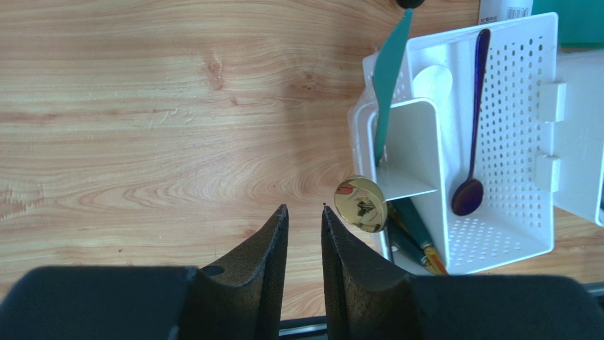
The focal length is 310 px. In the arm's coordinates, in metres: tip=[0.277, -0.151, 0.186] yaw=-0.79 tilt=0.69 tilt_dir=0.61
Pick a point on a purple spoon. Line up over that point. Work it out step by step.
Purple spoon: pixel (466, 201)
Spot straight below the gripper: (281, 158)
Error right in the image ≈ 0.205 m
Error up in the image ≈ -0.047 m
Image right, in the arm's axes = (cos(yaw), sin(yaw)) = (cos(-0.79), sin(-0.79)) = (0.704, -0.710)
Image up, in the arm's axes = (-sin(yaw), cos(yaw)) = (0.710, 0.704)
Move = error right * image right + error up * image up = 0.205 * (0.704, -0.710) + (-0.047) * (0.710, 0.704) = (0.111, -0.179) m
Target = tip + move = (0.277, -0.151) + (0.111, -0.179) = (0.388, -0.330) m
Length of the move = sqrt(0.111^2 + (-0.179)^2) = 0.211 m
Lined up before moving (within 0.02 m)? 0.211 >= 0.02, so no
